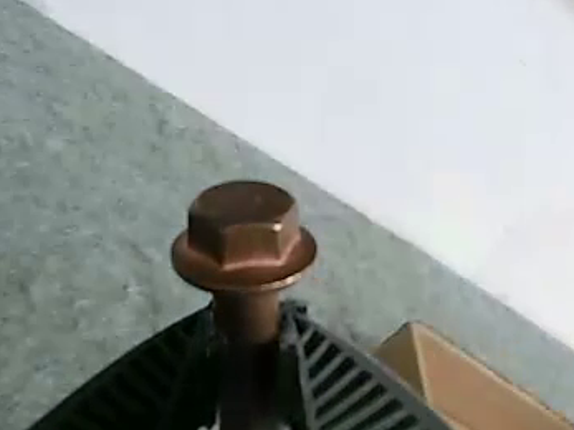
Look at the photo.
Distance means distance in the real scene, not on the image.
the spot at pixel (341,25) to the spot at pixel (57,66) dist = 0.174 meters
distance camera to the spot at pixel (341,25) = 0.463 meters
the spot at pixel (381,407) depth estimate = 0.109 meters
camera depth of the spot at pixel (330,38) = 0.468 meters
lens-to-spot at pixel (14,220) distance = 0.296 meters
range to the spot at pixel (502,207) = 0.581 meters
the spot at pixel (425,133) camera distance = 0.525 meters
